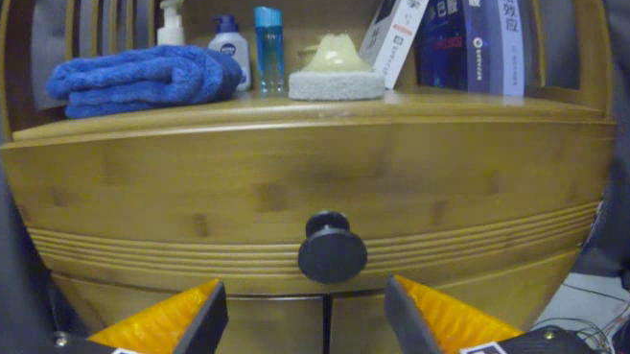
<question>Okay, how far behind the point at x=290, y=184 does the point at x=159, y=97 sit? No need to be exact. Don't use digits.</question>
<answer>Thirty-four millimetres</answer>
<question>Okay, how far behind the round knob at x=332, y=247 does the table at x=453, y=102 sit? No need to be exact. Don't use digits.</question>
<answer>Thirty-eight millimetres</answer>
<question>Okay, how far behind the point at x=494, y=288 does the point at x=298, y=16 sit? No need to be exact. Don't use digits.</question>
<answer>Two hundred thirty-seven millimetres</answer>
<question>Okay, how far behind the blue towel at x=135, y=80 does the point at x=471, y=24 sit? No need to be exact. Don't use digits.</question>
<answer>Ninety millimetres</answer>
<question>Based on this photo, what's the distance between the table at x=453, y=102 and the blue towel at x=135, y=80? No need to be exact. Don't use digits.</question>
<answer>Two hundred fifty-four millimetres</answer>
